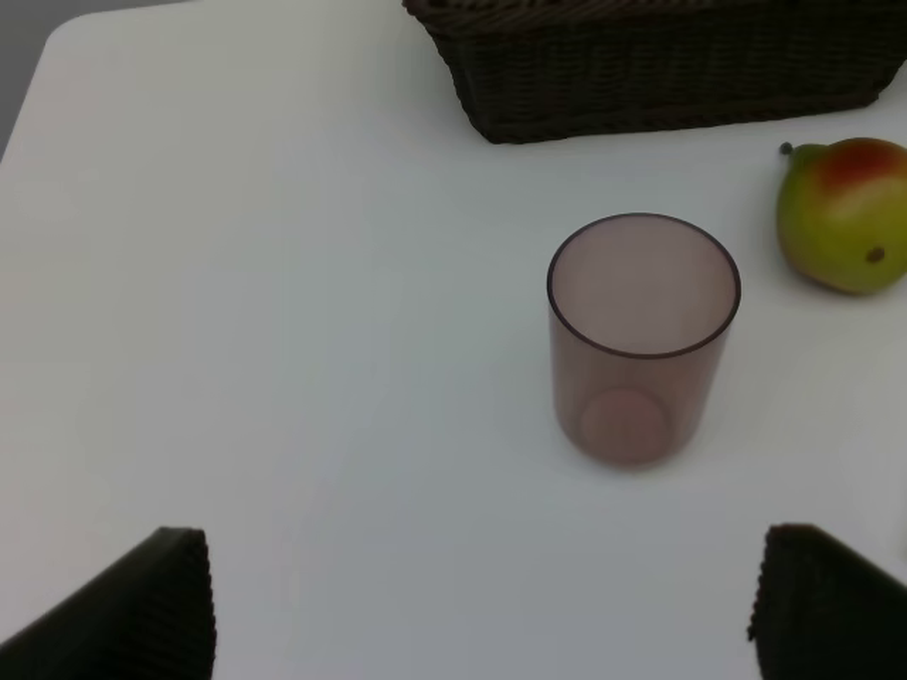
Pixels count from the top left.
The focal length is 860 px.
**Question:** how far to the mauve cup from the fingertips
1. 14.0 inches 2. 9.0 inches
**Answer:** 2

**Question:** With respect to the gripper, is the mango located on the left or on the right?
1. left 2. right
**Answer:** 2

**Question:** find the forward offset of the mango from the fingertips along the gripper's axis
1. 15.7 inches 2. 9.6 inches
**Answer:** 2

